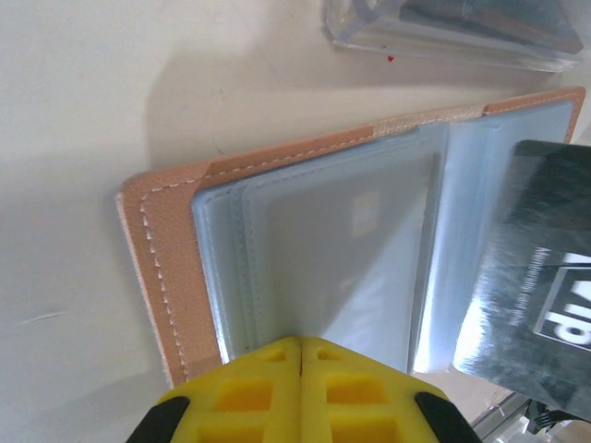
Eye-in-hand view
The z-distance from the camera to pixel [471, 284] is 11.6 centimeters.
In camera coordinates, pixel [368, 85] has a depth of 8.6 centimeters.
The z-distance from the camera to pixel [40, 275] is 6.3 centimeters.
From the viewpoint of this photo, pixel [412, 218] is 10.0 centimeters away.
In the depth comparison of pixel [382, 185] and pixel [170, 89], the closer one is pixel [170, 89].
Pixel [105, 240] has a depth from the camera of 6.7 centimeters.
Straight-line distance, pixel [368, 85] to pixel [471, 284]: 7.2 centimeters.
